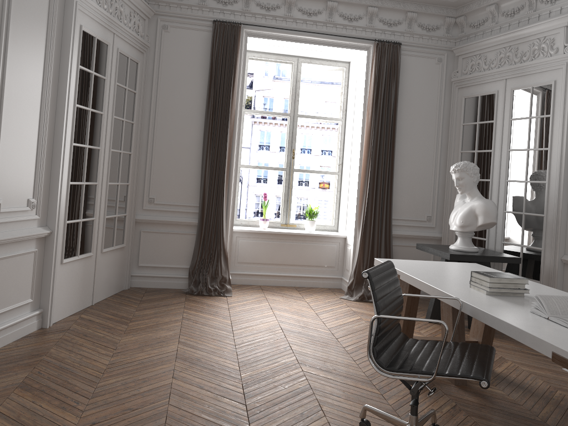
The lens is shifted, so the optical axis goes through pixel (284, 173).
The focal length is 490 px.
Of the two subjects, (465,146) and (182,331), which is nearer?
(182,331)

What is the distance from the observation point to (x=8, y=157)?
136 inches

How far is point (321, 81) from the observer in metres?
9.55

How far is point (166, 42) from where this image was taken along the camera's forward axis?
5.67 meters

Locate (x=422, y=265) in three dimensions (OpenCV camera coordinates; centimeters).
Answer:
(106, 71, 377)

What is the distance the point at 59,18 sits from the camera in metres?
3.94

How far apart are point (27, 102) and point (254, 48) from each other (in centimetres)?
331

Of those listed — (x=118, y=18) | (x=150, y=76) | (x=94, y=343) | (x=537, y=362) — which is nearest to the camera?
(x=94, y=343)

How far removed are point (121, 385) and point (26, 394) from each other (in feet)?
1.70

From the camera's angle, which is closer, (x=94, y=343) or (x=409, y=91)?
(x=94, y=343)

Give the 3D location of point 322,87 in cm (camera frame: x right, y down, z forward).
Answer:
(75, -167, 955)

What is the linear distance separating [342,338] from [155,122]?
3.15m

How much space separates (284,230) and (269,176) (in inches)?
125

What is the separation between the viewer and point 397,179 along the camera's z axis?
6.11 m

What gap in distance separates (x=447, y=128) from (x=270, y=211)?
13.7 ft

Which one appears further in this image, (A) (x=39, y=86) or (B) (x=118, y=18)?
(B) (x=118, y=18)

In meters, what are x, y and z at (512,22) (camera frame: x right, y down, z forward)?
(2.53, -1.67, 5.43)

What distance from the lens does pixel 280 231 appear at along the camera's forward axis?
6.17 m

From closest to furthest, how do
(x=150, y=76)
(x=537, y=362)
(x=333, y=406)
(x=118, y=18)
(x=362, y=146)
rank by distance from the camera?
(x=333, y=406) → (x=537, y=362) → (x=118, y=18) → (x=150, y=76) → (x=362, y=146)

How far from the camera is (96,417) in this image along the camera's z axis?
8.50ft

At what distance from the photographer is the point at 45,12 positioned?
3.76 metres

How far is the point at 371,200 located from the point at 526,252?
1742mm

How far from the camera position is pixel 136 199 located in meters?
5.51
